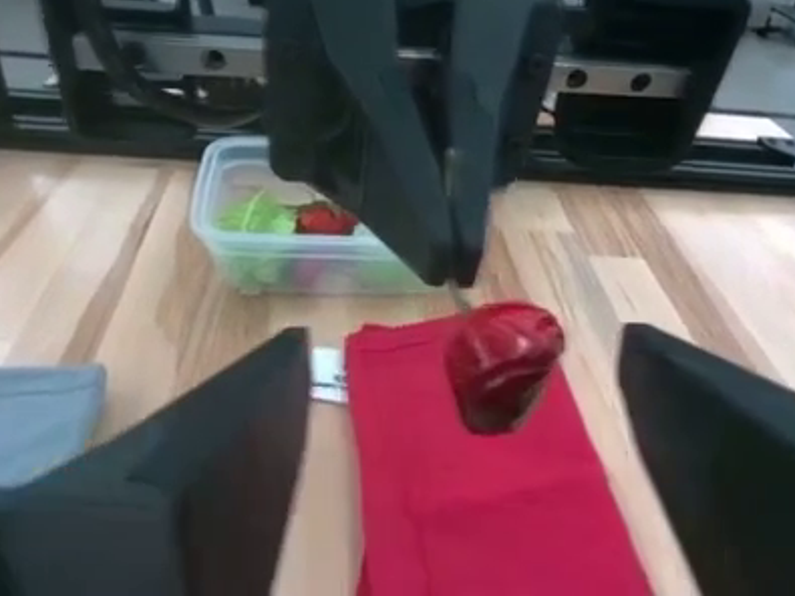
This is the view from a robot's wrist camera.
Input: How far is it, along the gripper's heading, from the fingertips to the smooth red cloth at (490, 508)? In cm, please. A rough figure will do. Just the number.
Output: 13
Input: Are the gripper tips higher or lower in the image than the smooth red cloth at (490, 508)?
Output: higher
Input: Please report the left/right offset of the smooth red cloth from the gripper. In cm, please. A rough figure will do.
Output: right 3
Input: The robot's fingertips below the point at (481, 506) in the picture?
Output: no
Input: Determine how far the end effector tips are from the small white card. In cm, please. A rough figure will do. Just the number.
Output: 26
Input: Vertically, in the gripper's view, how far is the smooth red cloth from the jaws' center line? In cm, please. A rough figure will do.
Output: down 16
